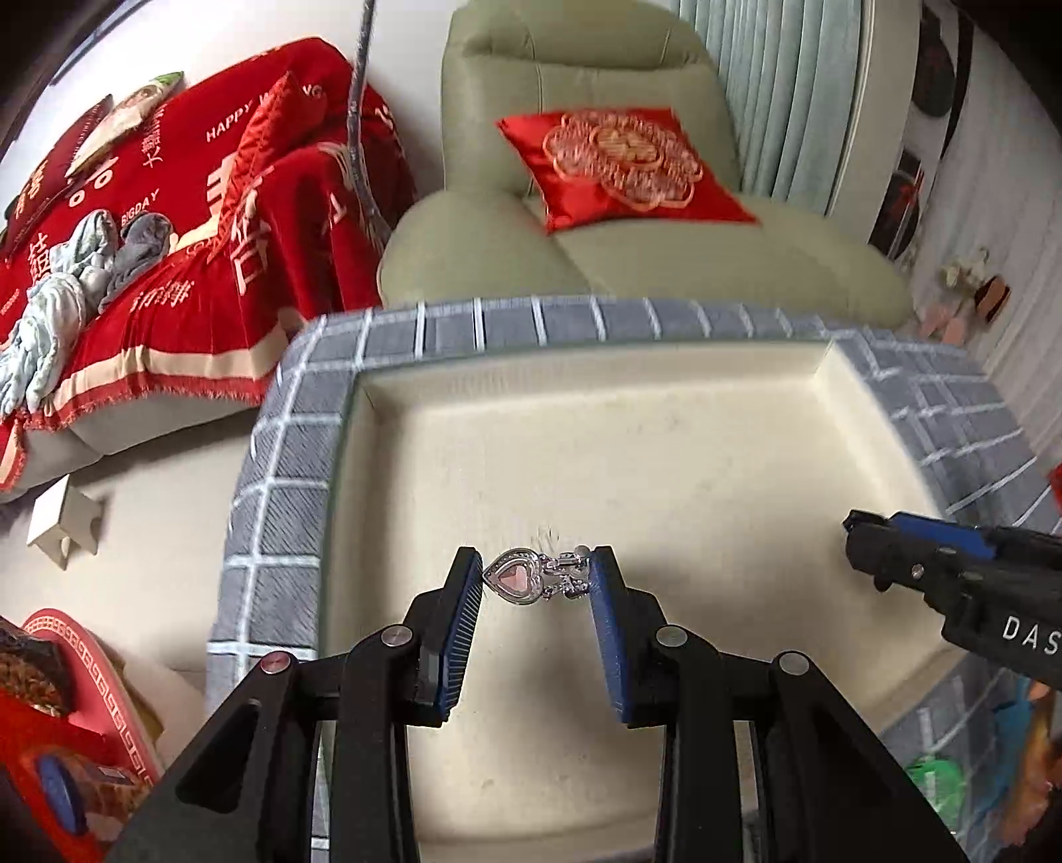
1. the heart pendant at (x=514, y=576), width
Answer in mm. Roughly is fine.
18 mm
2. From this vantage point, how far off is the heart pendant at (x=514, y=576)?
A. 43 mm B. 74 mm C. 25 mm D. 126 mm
D
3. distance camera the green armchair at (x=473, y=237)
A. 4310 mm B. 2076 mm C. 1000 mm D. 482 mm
D
